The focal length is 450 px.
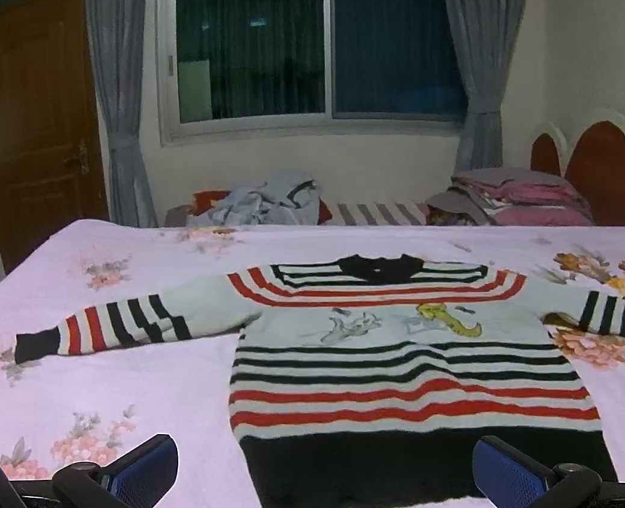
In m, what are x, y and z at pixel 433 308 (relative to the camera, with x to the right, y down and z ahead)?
(0.187, 0.081, 0.676)

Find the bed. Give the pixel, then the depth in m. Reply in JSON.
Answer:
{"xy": [27, 397], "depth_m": 0.459}

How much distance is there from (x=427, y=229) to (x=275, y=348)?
586 mm

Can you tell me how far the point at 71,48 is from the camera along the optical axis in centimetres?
204.7

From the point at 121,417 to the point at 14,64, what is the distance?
2587 millimetres

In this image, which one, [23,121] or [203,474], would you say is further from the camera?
[23,121]

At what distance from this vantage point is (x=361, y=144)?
2356 millimetres

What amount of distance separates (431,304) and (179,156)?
1961mm

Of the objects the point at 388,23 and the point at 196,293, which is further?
the point at 388,23

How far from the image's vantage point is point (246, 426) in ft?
1.390

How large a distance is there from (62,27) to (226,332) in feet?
7.724

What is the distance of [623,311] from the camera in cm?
64.4

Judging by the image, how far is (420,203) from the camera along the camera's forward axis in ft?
7.897

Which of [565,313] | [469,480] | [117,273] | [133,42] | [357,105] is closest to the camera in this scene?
[469,480]

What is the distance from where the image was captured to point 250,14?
2.172 meters

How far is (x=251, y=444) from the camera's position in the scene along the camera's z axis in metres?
0.402

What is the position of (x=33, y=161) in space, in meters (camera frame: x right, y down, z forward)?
(-1.617, -0.605, 2.232)

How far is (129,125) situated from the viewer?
214.4 centimetres
